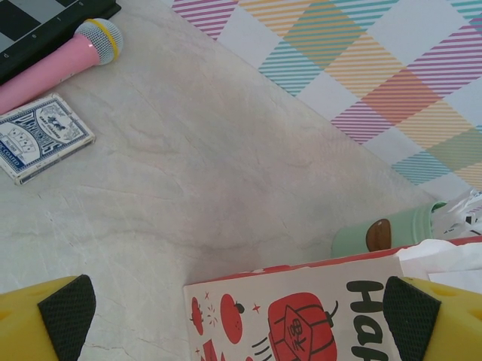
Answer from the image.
alignment offset from the tool axis to the pink microphone:
16.7 centimeters to the left, then 6.6 centimeters up
jaw tips to the pink microphone forward along the gripper's axis:
31.6 centimeters
